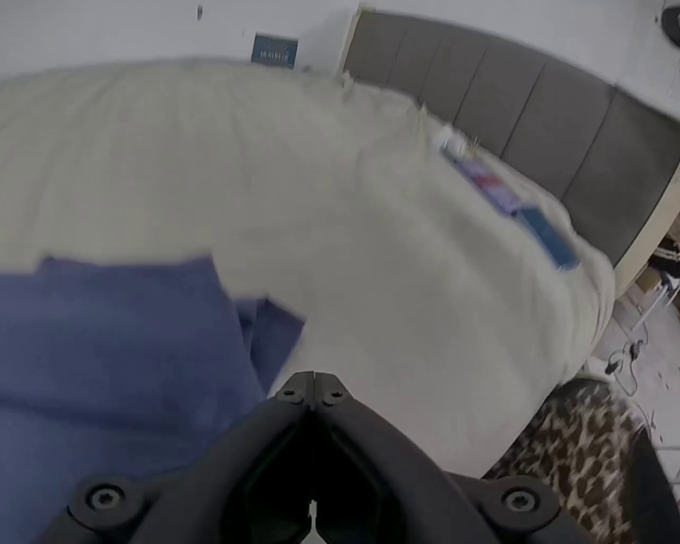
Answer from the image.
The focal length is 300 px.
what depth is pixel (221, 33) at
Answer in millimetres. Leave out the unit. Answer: 781
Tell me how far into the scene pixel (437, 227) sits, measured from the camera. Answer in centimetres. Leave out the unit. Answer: 34.7
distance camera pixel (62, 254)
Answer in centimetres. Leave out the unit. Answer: 16.0
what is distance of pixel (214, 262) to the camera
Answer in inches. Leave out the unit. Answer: 8.3
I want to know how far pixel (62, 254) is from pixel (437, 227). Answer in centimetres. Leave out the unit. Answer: 37.4
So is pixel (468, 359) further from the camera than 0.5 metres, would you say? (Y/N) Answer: N
